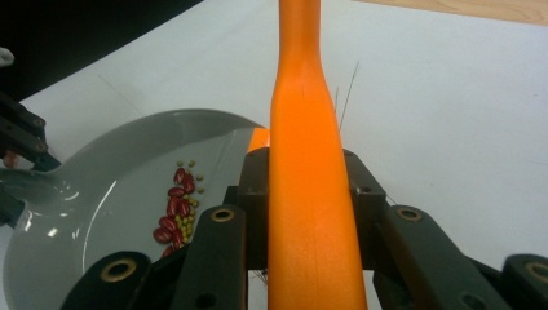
Question: Let me know the depth of the spot at pixel [343, 260]. Round it.
Answer: Roughly 0.07 meters

Question: how far between the orange handle at [304, 116] and the pan at [97, 194]
Round it.
Answer: Roughly 0.21 meters

Question: By what amount is the pan at [97, 194] deeper than the spot at pixel [319, 244]? Round it.
Answer: Roughly 0.16 meters

